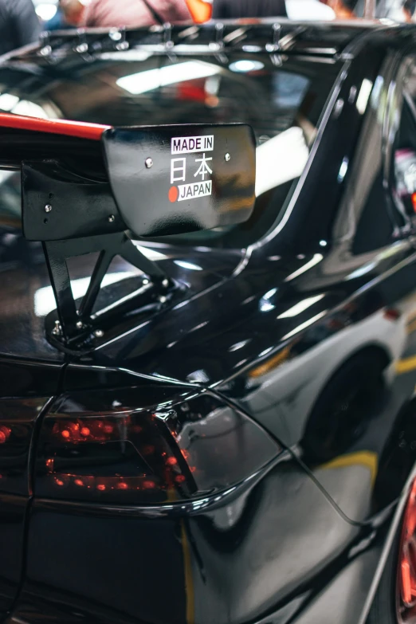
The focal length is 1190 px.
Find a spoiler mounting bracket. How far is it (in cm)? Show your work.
Pixel: (82, 316)
Edge pixels: (45, 323), (144, 256)
Size in pixels = √((144 - 45)² + (323 - 256)²) = 120 px
Physical size ≈ 19.0 cm
Depth = focal length · physical size / size in pixels = 1190 · 19.0 / 120 = 188.4 cm
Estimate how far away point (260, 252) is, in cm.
218.2
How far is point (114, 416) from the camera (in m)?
1.748
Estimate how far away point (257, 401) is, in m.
1.814
